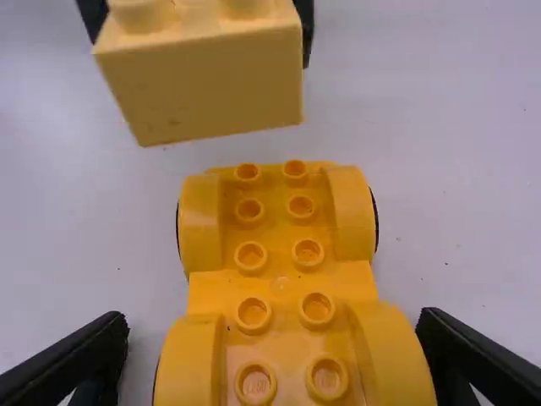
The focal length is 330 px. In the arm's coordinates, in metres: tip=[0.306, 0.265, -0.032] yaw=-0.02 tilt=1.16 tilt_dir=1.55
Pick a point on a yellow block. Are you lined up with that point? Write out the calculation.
Yellow block: at (194, 69)
Spot straight below the gripper: (273, 328)
Offset right in the picture: about -0.011 m
Offset up in the picture: about 0.016 m
Picture right, in the arm's axes = (cos(yaw), sin(yaw)) = (cos(-0.02), sin(-0.02)) = (1.000, -0.020)
Picture up, in the arm's axes = (-sin(yaw), cos(yaw)) = (0.020, 1.000)
Move = offset right * picture right + offset up * picture up = -0.011 * (1.000, -0.020) + 0.016 * (0.020, 1.000) = (-0.011, 0.016) m
Goal = tip + move = (0.306, 0.265) + (-0.011, 0.016) = (0.295, 0.281) m
Distance to move = sqrt((-0.011)^2 + 0.016^2) = 0.019 m
Lined up (within 0.02 m)? 0.019 < 0.02, so yes
